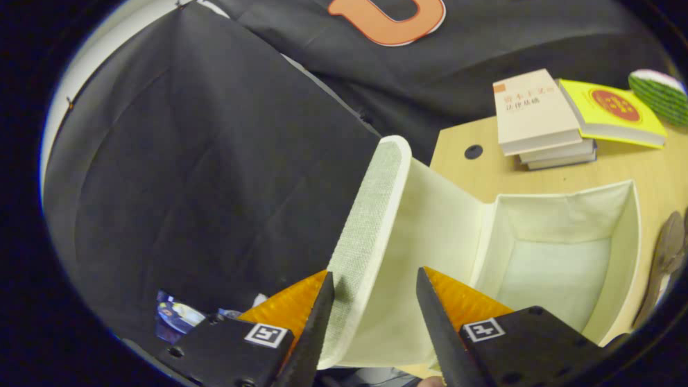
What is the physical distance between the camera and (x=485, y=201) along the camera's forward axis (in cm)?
44.4

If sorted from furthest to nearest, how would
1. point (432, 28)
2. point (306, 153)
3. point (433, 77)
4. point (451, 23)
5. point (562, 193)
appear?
point (306, 153) → point (433, 77) → point (432, 28) → point (451, 23) → point (562, 193)

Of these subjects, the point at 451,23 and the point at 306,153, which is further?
the point at 306,153

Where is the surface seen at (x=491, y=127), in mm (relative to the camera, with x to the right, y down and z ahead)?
(448, -231, 565)

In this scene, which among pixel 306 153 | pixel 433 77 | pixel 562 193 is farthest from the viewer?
pixel 306 153

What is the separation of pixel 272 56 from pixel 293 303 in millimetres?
928

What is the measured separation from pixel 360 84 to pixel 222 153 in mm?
574

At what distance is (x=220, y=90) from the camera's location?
64.5cm

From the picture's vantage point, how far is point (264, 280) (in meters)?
0.745

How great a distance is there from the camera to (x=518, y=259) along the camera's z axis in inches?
11.92

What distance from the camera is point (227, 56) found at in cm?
63.1

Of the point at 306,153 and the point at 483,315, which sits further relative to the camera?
the point at 306,153

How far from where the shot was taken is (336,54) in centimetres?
68.6

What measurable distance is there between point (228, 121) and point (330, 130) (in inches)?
14.75

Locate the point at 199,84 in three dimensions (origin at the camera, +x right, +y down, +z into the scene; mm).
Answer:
(-542, -434, 607)

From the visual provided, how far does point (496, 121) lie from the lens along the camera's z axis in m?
0.563

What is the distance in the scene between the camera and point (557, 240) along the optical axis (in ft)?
0.808

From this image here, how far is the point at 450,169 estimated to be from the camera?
0.600 metres

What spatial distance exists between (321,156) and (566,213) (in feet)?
2.432

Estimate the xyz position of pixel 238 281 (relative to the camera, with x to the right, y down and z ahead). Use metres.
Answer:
(-0.393, 0.366, 0.706)

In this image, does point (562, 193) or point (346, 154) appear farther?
point (346, 154)

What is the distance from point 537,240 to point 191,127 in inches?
39.02

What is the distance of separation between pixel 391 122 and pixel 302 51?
1.657 ft
